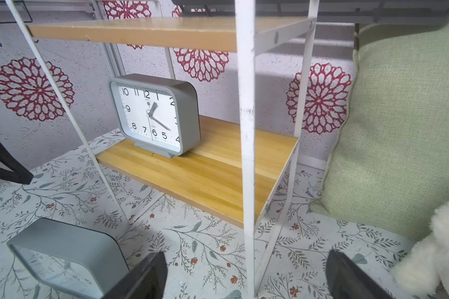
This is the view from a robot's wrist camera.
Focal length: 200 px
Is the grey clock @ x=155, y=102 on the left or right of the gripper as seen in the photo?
left
